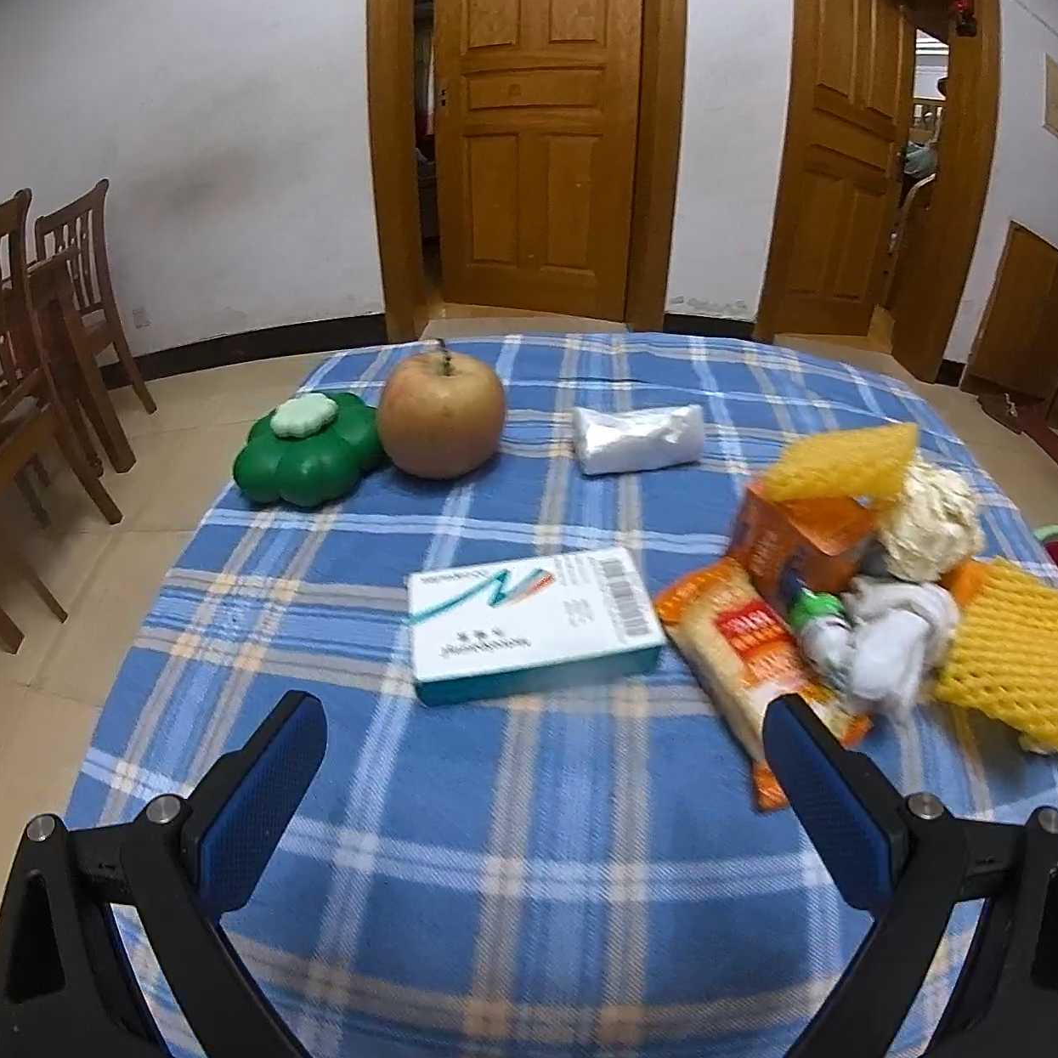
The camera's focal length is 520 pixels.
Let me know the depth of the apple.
23.9 cm
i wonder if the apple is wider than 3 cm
yep
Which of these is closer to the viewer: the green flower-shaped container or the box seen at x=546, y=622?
the box
